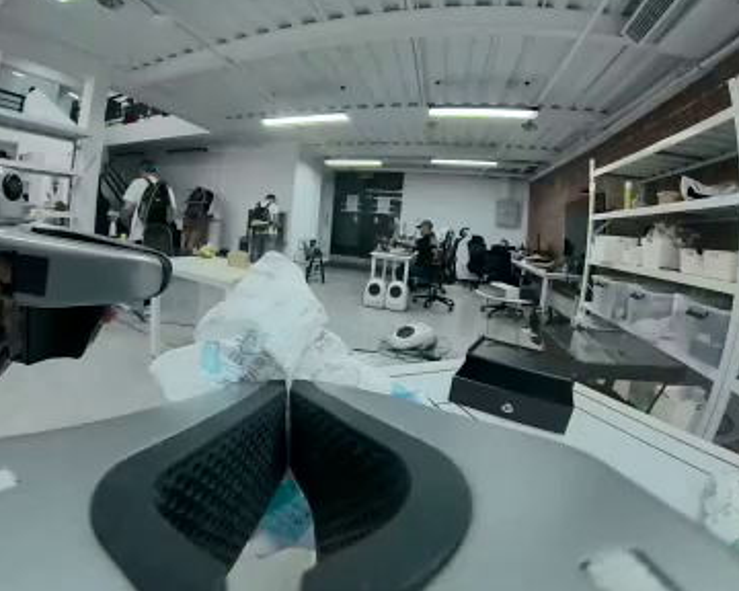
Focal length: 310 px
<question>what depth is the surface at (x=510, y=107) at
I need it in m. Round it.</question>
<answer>The surface at (x=510, y=107) is at a depth of 2.93 m.</answer>
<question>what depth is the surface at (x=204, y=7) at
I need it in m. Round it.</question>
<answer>The surface at (x=204, y=7) is at a depth of 1.57 m.</answer>
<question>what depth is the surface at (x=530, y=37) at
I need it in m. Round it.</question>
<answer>The surface at (x=530, y=37) is at a depth of 2.09 m.</answer>
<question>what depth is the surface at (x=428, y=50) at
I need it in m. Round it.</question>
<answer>The surface at (x=428, y=50) is at a depth of 2.43 m.</answer>
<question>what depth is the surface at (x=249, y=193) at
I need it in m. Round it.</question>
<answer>The surface at (x=249, y=193) is at a depth of 5.06 m.</answer>
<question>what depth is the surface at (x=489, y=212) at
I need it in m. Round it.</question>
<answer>The surface at (x=489, y=212) is at a depth of 5.90 m.</answer>
